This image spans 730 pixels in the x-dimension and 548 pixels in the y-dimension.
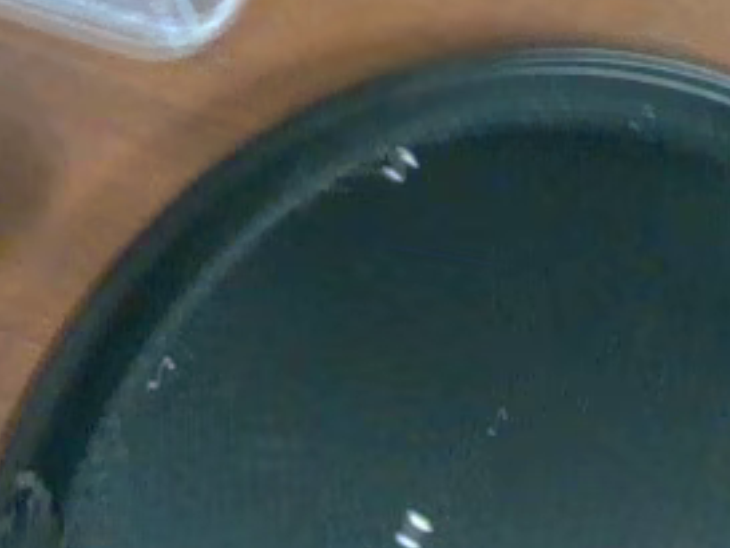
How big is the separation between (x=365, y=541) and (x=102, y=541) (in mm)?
65

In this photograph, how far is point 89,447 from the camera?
0.770 feet

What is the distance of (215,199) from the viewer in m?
0.252

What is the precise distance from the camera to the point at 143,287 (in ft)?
0.793

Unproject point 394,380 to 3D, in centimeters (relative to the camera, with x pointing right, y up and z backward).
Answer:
(0.9, -3.1, -25.6)

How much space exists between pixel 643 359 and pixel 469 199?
76 millimetres

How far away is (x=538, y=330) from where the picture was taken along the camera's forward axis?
26.9 centimetres

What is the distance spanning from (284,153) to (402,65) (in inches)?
2.46

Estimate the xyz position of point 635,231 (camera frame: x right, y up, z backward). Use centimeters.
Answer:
(9.2, 1.4, -28.8)

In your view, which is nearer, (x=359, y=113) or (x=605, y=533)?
(x=605, y=533)

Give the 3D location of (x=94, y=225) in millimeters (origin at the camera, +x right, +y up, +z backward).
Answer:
(-76, 14, -261)

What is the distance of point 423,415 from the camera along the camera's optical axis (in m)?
0.254

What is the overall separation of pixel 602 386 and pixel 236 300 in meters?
0.114

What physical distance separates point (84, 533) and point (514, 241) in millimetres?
146

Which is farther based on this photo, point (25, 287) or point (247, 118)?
point (247, 118)

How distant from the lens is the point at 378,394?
25.4 centimetres

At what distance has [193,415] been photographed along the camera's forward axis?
0.243m

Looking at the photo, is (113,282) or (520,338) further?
(520,338)

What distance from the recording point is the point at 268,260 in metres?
0.261

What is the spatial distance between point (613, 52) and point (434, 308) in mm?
116

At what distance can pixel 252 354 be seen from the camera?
0.251 metres
